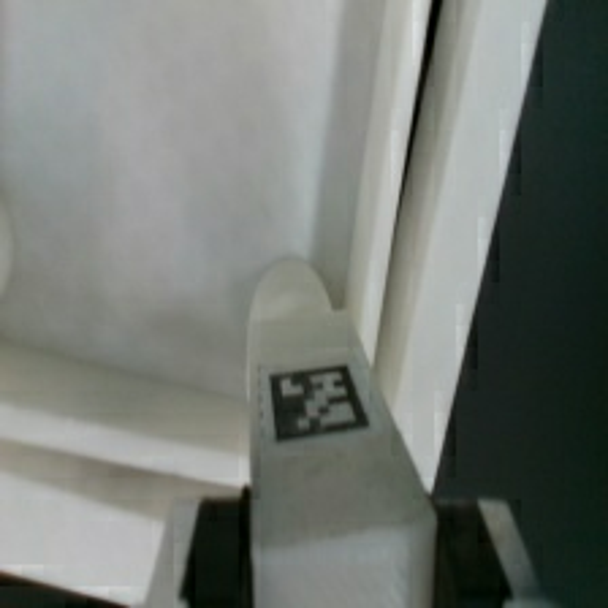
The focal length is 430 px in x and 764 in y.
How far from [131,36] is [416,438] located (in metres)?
0.121

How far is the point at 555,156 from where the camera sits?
170 millimetres

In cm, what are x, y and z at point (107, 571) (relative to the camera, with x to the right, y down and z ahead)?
(-6.4, 4.9, 13.7)

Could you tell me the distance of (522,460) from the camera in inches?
7.53

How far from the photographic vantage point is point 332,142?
6.08 inches

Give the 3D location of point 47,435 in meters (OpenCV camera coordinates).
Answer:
(-0.078, 0.023, 0.129)

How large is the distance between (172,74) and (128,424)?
0.216 feet

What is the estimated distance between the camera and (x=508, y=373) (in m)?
0.183

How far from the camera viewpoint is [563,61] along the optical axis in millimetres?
165

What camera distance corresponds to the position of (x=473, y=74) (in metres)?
0.132

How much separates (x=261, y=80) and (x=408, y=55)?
0.049 m

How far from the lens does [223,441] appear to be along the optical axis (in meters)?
0.143

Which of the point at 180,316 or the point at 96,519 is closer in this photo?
the point at 96,519

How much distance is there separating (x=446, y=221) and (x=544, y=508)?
11.1cm

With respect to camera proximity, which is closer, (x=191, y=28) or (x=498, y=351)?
(x=191, y=28)

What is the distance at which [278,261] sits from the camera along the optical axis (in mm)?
157

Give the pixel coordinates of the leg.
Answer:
(321,408)
